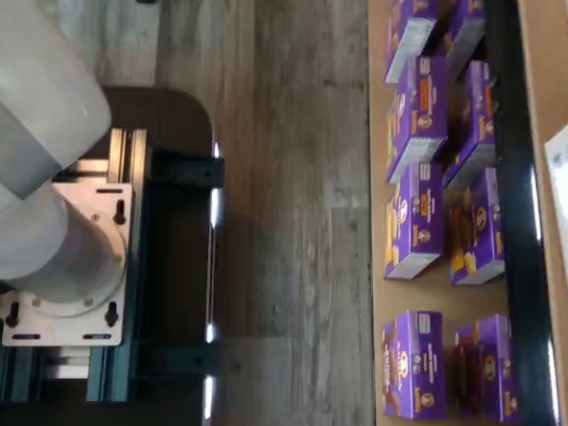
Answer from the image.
- Please report the distance between the lens and the spot at column 122, row 422. (in metres) Answer in JSON.
- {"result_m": 0.672}
- Camera-to-spot at column 373, row 240 range in metres? Answer in JSON.
- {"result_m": 1.022}
- What's the range from the camera to the spot at column 553, row 319 in metres? Answer in JSON.
- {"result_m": 0.328}
